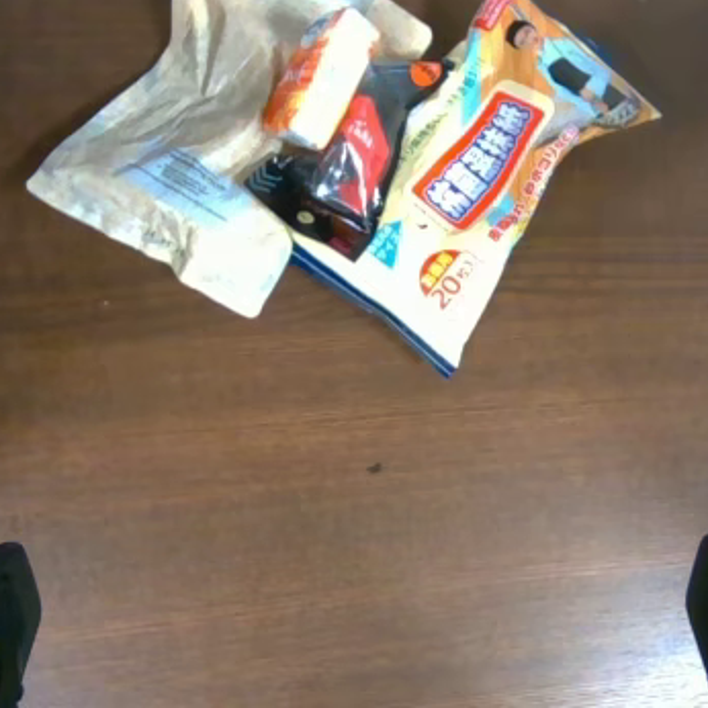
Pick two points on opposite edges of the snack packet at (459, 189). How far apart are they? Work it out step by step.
Physical size ≈ 19.9 cm
Edge pixels: (367, 305), (580, 40)
Size in pixels = √((580 - 367)² + (305 - 40)²) = 340 px
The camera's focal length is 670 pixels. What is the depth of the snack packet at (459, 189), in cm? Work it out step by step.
Distance from the camera = focal length · physical size / size in pixels = 670 · 19.9 / 340 = 39.2 cm
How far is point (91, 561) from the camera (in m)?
0.38
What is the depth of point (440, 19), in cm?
44.8
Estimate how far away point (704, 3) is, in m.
0.47
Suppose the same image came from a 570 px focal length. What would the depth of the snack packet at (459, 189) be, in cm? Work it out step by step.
Distance from the camera = focal length · physical size / size in pixels = 570 · 19.9 / 340 = 33.4 cm
